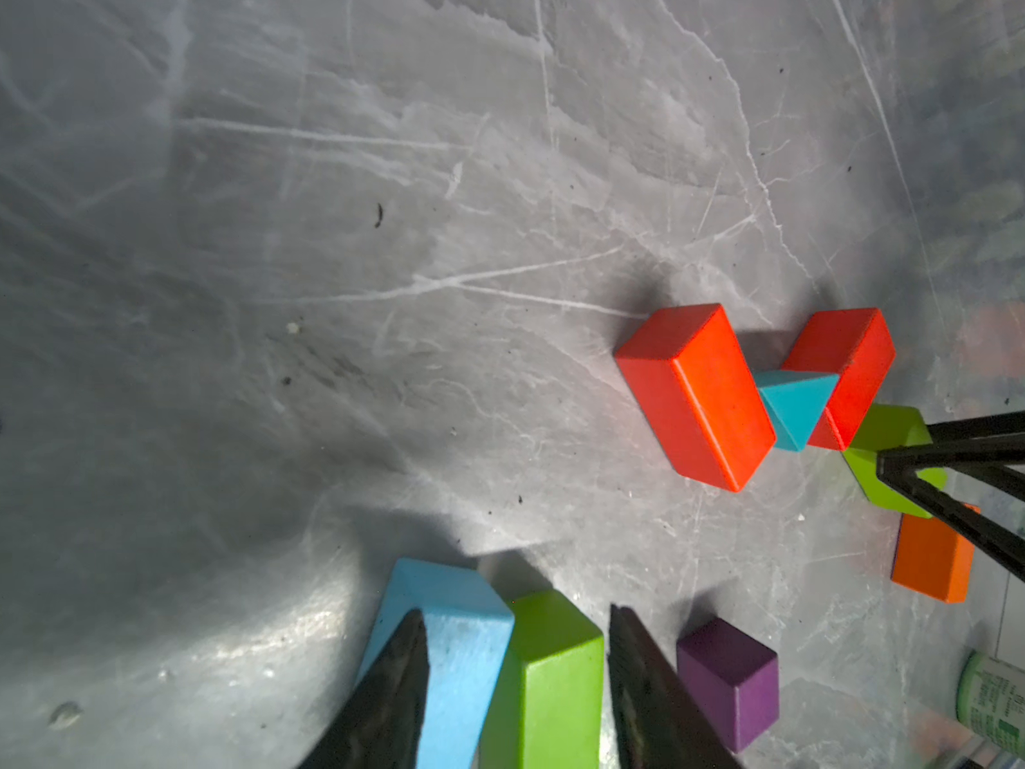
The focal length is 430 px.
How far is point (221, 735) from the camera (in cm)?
10.9
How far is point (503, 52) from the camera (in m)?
0.13
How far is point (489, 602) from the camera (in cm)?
11.6
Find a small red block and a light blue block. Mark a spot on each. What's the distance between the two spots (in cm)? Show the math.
Small red block: pixel (686, 373), depth: about 14.1 cm
Light blue block: pixel (794, 394), depth: about 17.0 cm
Difference across the image: about 5.3 cm
Depth difference = 17.0 - 14.1 = 2.9 cm
Total distance = sqrt(difference across the image^2 + depth difference^2) = sqrt(5.3^2 + 2.9^2) = 6.0 cm
